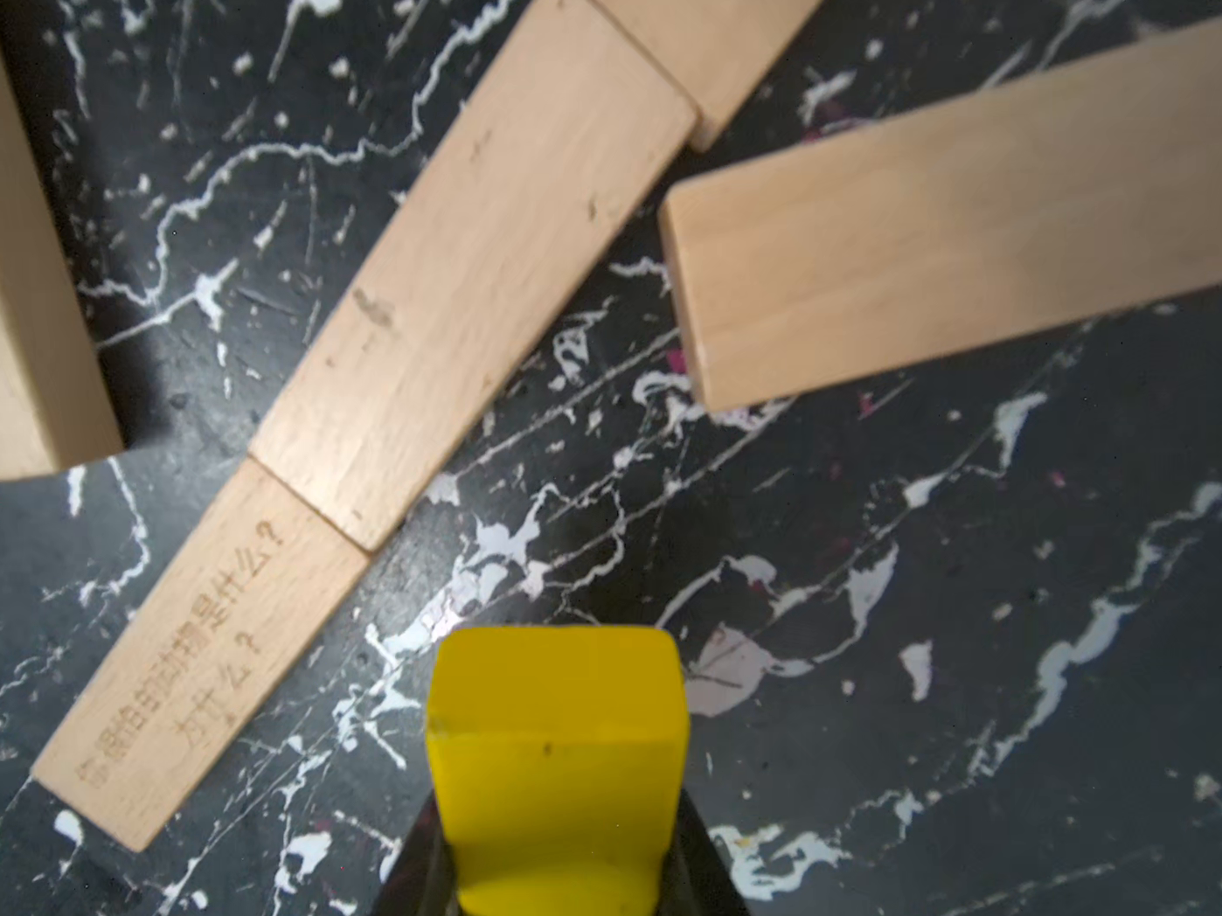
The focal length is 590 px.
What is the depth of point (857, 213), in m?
0.079
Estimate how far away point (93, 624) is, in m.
0.115
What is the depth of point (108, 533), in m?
0.110
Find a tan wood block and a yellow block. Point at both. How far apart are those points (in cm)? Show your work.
Tan wood block: pixel (1199, 158), depth ~ 7.5 cm
Yellow block: pixel (558, 716), depth ~ 6.8 cm
Difference across the image ~ 10.4 cm
Depth difference = 7.5 - 6.8 = 0.7 cm
Straight-line distance = sqrt(difference across the image**2 + depth difference**2) = sqrt(10.4**2 + 0.7**2) = 10.4 cm
